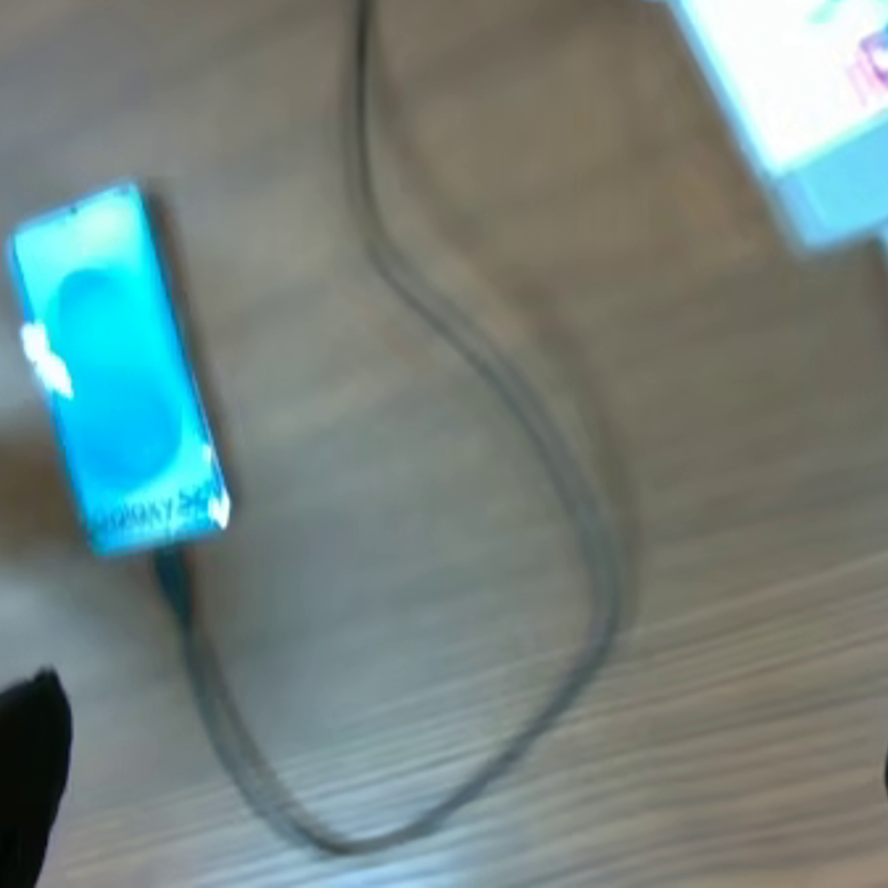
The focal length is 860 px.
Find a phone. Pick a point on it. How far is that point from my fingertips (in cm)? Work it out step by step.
Where the fingertips would meet: at (477, 725), depth ≈ 9.5 cm
Phone: at (98, 333), depth ≈ 35.6 cm
Ahead = object depth - fingertip depth = 35.6 - 9.5 = 26.1 cm
Right of the fingertips ≈ -15.9 cm
Down from the fingertips ≈ -6.8 cm
Straight-line distance = √(ahead² + right² + down²) = √(26.1² + (-15.9)² + (-6.8)²) = 31.3 cm
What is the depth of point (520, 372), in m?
0.328
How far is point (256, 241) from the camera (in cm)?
34.6
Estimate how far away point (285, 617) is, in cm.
35.6
